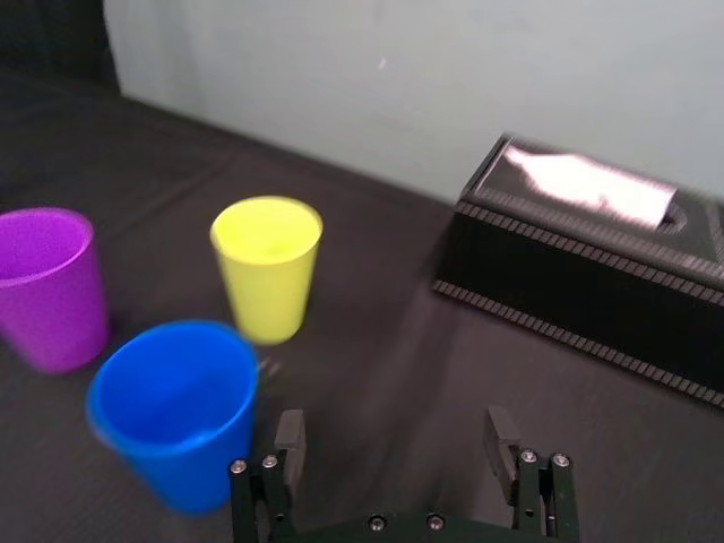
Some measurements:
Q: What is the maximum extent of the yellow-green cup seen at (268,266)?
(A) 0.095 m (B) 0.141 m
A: A
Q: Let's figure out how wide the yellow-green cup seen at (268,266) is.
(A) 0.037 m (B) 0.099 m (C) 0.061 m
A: C
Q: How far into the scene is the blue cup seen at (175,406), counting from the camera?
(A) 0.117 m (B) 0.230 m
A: B
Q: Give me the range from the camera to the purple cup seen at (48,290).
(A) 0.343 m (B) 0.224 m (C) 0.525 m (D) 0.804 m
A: B
